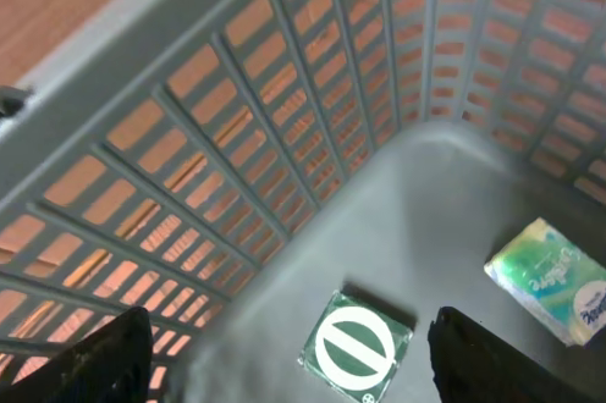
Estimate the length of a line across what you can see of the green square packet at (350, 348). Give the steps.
Actual span ≈ 6.3 cm
Edges: (313, 329), (394, 371)
Span in the image = √((394 - 313)² + (371 - 329)²) = 91 px
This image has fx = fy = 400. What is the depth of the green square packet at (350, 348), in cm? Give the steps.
Depth = focal length · actual span / span in the image = 400 · 6.3 / 91 = 27.7 cm
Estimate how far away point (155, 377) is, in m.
0.31
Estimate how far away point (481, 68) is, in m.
0.28
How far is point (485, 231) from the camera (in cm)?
31.5
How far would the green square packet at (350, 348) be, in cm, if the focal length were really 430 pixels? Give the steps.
Depth = focal length · actual span / span in the image = 430 · 6.3 / 91 = 29.8 cm
